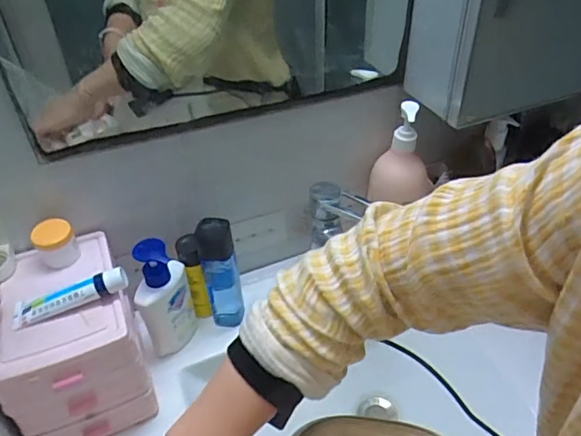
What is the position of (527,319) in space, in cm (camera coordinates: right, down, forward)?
(15.1, 6.4, 31.6)

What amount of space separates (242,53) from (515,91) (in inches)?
21.63

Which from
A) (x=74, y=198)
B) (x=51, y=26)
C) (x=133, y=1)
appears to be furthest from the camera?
(x=51, y=26)

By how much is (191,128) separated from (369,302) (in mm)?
311

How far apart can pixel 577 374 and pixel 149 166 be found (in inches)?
18.34

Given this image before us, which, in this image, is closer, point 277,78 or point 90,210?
point 90,210

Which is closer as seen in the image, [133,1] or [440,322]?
[440,322]

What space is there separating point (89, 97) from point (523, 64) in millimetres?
659

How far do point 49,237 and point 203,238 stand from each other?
0.162 meters

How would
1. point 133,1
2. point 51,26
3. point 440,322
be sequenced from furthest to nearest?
point 51,26
point 133,1
point 440,322

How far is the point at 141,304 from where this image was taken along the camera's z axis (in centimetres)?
60.1

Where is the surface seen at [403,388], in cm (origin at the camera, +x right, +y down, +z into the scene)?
(16.1, 24.2, 71.6)

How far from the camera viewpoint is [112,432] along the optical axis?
0.584m

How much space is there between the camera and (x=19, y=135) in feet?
1.712

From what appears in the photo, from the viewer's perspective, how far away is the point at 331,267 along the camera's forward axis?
14.45 inches

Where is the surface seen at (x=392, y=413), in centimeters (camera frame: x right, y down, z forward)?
(14.6, 27.9, 72.0)

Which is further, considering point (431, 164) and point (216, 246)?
point (431, 164)

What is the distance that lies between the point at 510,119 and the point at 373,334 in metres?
0.395

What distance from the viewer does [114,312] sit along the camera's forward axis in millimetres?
537

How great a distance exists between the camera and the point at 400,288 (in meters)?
0.347

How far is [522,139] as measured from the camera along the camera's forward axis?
2.443ft

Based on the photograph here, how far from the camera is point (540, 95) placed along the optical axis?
60.1cm

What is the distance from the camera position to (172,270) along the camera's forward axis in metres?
0.643
